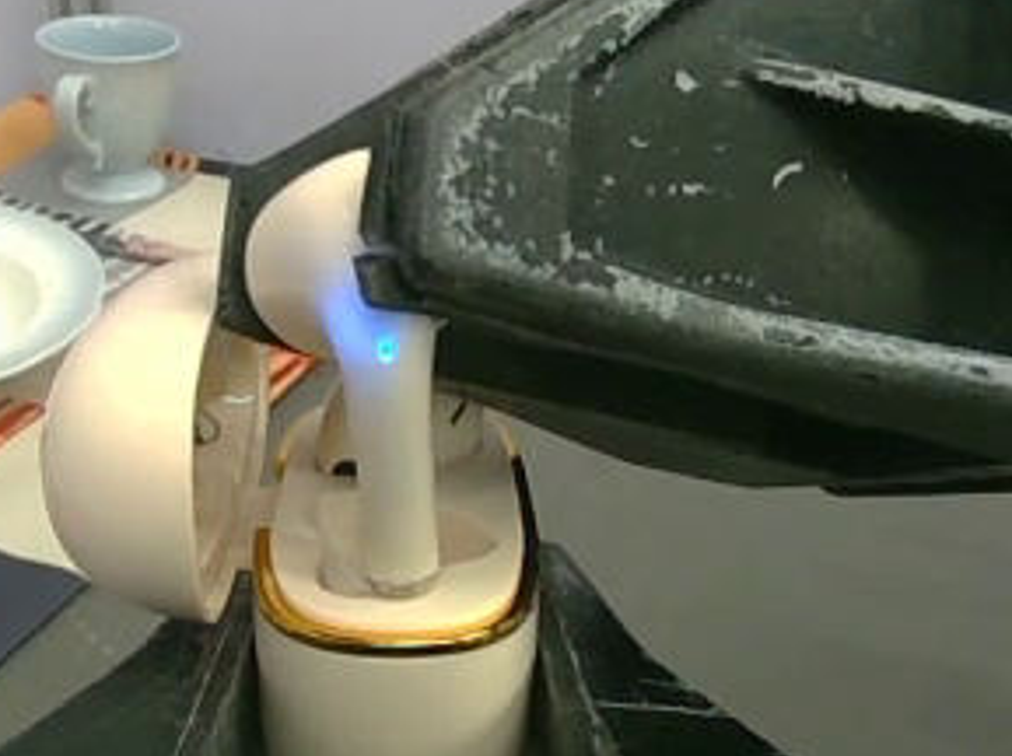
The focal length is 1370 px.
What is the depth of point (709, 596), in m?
0.56
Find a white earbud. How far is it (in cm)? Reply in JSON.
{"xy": [306, 243], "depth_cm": 9.7}
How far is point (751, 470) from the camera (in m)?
0.14
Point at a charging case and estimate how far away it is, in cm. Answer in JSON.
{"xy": [390, 694], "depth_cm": 9.7}
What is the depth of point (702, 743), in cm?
9.2
